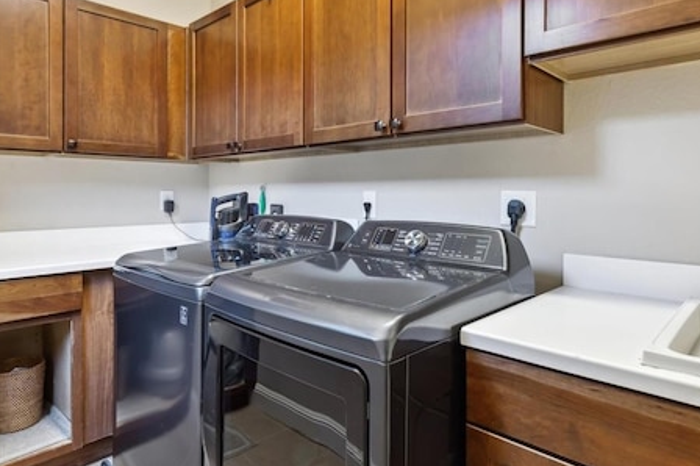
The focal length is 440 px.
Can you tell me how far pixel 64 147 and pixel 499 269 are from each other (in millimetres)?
2028

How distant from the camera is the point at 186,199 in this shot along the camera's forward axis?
2884mm

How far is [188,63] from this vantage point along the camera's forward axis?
245 cm

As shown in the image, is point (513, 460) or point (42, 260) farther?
point (42, 260)

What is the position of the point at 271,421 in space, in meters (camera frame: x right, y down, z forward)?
(-0.19, 0.45, 1.12)

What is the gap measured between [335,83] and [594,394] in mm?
1274

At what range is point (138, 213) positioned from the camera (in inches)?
105

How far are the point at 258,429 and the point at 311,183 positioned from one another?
4.28 feet

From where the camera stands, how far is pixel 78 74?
6.93 ft

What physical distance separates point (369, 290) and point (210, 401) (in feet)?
1.86

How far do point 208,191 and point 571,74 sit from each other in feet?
7.65

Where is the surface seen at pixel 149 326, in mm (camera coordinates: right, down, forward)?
(-656, 299, 1494)

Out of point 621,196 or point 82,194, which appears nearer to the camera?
point 621,196

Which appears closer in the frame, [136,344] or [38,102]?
[136,344]

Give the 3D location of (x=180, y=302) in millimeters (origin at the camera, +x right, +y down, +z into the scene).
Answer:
(-499, 201, 1341)

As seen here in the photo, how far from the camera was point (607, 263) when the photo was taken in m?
1.30

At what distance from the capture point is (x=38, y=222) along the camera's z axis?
2296mm

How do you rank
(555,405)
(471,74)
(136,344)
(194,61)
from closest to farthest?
(555,405) < (471,74) < (136,344) < (194,61)

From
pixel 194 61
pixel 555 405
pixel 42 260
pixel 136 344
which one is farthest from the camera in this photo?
pixel 194 61

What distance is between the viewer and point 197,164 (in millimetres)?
2906

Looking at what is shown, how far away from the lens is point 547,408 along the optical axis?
0.86 m

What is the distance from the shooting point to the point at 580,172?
1.36m

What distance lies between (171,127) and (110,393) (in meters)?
1.35
